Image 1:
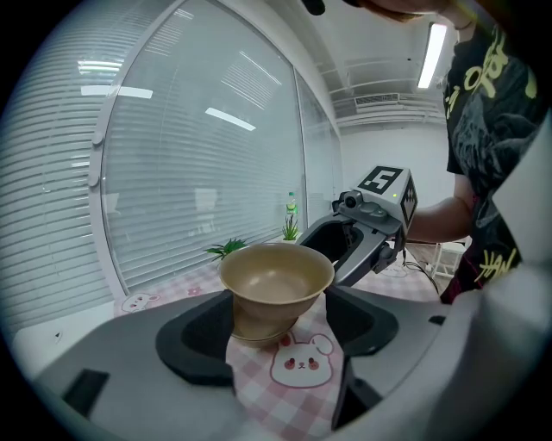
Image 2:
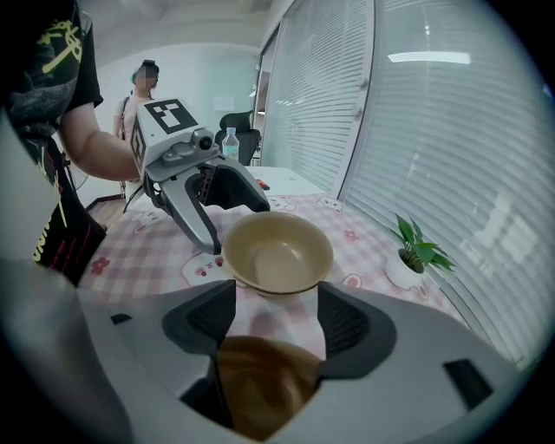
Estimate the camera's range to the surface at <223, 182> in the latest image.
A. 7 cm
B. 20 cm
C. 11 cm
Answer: B
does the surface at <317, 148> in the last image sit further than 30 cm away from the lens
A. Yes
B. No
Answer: A
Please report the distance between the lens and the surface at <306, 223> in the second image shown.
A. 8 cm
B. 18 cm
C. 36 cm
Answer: B
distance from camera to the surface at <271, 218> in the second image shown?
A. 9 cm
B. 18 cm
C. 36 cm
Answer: B
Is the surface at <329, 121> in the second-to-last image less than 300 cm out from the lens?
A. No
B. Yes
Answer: B
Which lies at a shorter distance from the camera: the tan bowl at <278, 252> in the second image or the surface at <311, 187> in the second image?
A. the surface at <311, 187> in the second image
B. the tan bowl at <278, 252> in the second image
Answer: B
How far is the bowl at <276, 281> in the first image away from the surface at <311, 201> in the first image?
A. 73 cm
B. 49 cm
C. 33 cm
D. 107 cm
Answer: D
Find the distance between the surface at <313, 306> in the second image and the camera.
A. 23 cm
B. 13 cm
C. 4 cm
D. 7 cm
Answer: B
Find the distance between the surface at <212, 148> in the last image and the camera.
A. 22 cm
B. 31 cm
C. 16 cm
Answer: C
